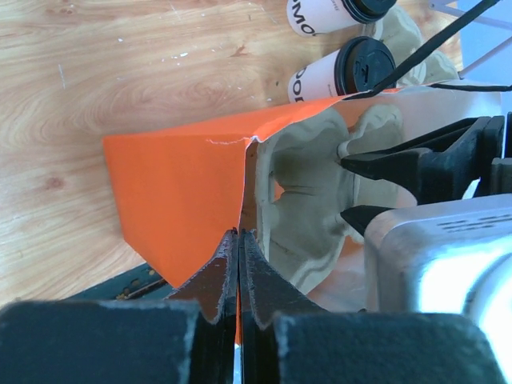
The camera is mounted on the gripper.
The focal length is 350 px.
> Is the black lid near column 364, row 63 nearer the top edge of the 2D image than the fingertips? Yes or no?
yes
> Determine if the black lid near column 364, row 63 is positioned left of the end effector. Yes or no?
no
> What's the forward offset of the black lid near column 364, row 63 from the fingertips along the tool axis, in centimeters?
26.9
